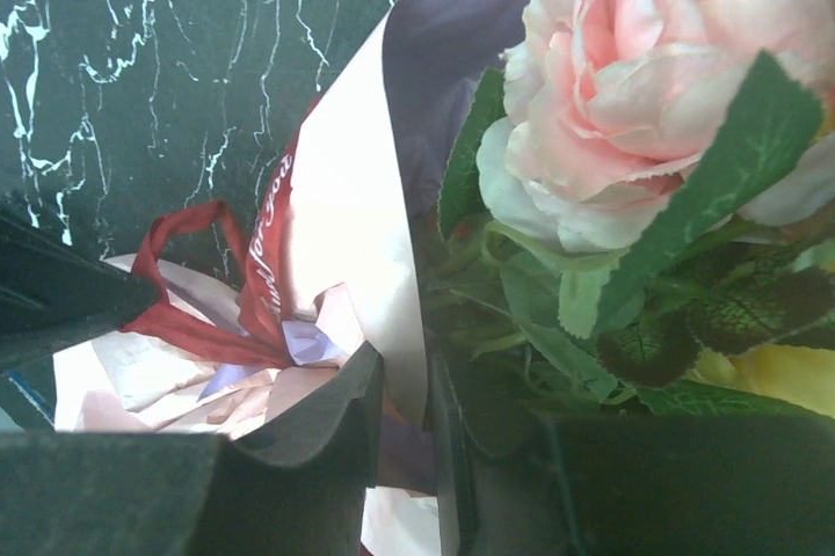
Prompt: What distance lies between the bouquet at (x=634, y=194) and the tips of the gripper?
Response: 8.5 centimetres.

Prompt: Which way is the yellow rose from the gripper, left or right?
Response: Right.

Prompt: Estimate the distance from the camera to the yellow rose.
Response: 10.4 centimetres.

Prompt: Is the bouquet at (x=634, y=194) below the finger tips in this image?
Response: No.

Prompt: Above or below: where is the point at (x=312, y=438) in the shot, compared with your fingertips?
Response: Below.

